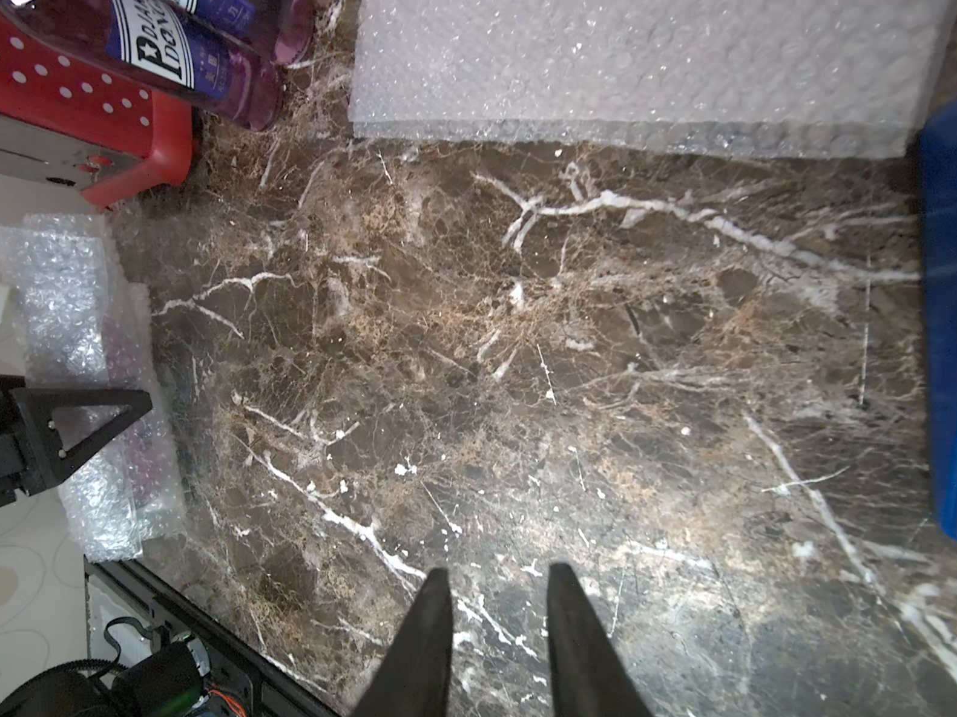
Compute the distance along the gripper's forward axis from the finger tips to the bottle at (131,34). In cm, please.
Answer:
around 23.3 centimetres
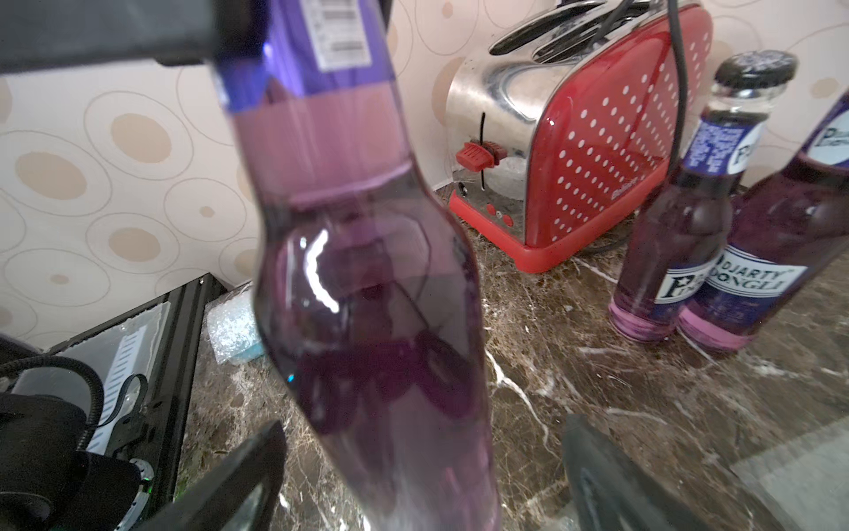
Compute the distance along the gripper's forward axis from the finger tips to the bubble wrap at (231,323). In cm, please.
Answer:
around 20.6 centimetres
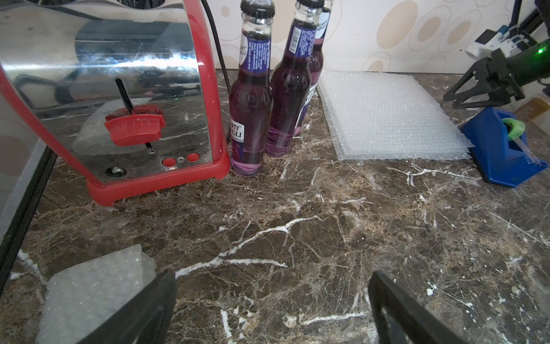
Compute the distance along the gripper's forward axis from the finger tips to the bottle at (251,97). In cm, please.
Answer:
around 15.3 centimetres
